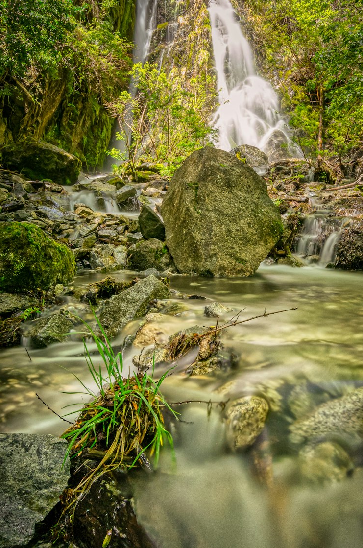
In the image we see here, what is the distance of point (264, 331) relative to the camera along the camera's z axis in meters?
3.15

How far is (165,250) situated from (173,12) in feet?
83.0

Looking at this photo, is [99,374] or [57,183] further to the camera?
[57,183]

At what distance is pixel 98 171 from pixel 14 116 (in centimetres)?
675

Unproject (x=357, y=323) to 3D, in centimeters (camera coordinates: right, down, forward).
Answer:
(183, 52, 335)

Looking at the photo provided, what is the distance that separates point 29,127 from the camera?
40.8 feet

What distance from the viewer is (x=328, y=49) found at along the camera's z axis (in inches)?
307

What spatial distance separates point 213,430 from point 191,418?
0.45 ft

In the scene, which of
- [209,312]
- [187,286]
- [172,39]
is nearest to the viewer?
[209,312]

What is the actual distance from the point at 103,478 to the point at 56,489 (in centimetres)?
19

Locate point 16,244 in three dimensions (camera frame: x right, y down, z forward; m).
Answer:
(-1.98, -0.35, 4.21)

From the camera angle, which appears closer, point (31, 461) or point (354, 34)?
point (31, 461)

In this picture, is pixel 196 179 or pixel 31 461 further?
pixel 196 179

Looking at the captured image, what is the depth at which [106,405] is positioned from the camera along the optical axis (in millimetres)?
1759

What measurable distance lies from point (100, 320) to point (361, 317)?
2.84 metres

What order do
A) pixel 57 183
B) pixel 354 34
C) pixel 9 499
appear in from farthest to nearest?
pixel 57 183 → pixel 354 34 → pixel 9 499

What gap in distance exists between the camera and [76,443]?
1644mm

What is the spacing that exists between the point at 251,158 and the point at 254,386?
1533 centimetres

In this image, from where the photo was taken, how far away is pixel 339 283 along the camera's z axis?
5809 millimetres

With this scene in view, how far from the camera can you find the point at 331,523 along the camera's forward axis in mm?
1363

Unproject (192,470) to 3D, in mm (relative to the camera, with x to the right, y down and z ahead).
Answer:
(56, 968, 1613)

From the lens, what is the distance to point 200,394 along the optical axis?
204cm

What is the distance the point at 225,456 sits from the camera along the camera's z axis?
168 cm
